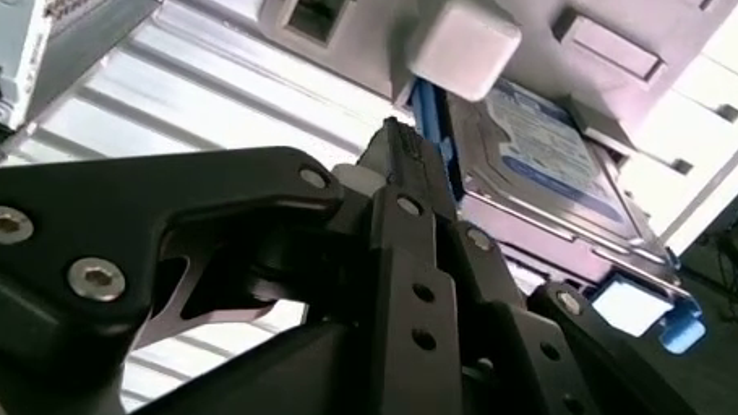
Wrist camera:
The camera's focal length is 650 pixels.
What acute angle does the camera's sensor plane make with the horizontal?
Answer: 32 degrees
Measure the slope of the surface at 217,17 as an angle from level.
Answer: 0 degrees
